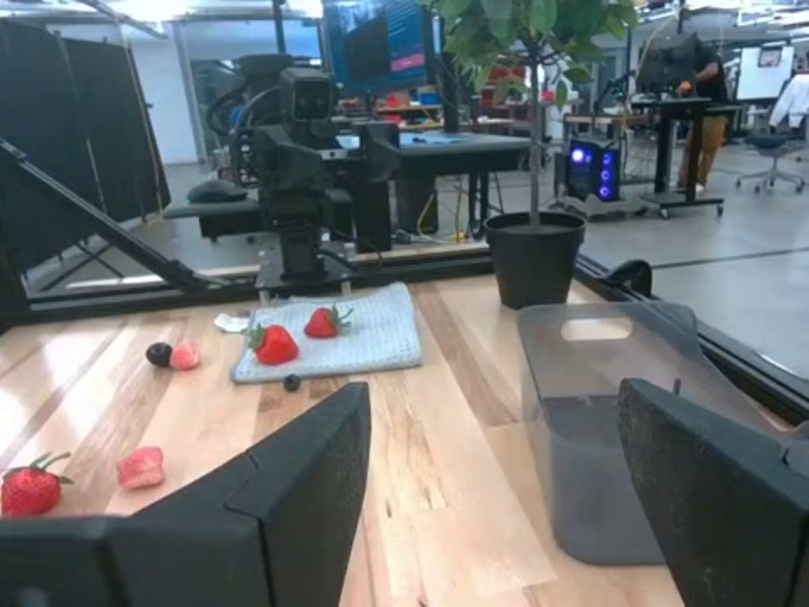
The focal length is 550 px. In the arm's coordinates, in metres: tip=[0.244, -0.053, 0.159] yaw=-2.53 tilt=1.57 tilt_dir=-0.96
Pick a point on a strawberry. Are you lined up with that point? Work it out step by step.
Strawberry: pixel (27, 491)
Where the gripper would land if lowered vertically: below the picture
Gap right in the picture ≈ -0.270 m
Gap up in the picture ≈ 0.184 m
Picture right, in the arm's axes = (cos(yaw), sin(yaw)) = (cos(-2.53), sin(-2.53)) = (-0.819, -0.574)
Picture up, in the arm's axes = (-sin(yaw), cos(yaw)) = (0.574, -0.819)
Move = gap right × picture right + gap up × picture up = -0.270 × (-0.819, -0.574) + 0.184 × (0.574, -0.819) = (0.327, 0.004) m
Goal = tip + move = (0.244, -0.053) + (0.327, 0.004) = (0.571, -0.049) m
Length of the move = √(0.327² + 0.004²) = 0.327 m
Lined up (within 0.02 m)? 0.327 ≥ 0.02, so no
